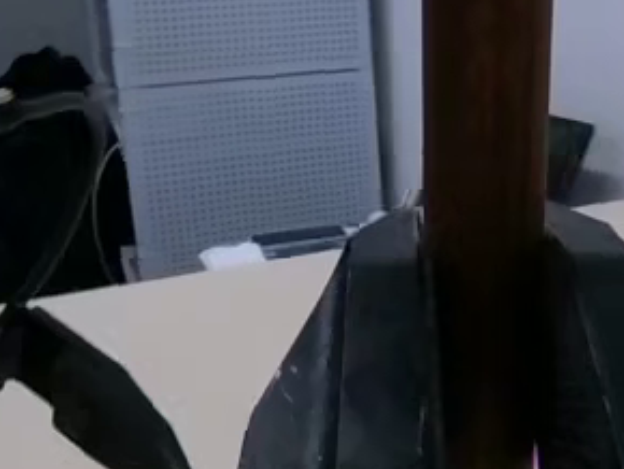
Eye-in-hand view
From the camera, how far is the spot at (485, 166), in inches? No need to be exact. 3
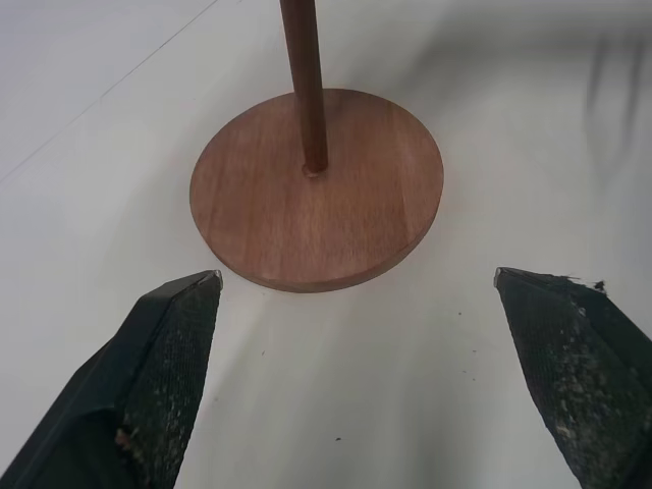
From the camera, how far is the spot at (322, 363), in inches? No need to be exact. 7
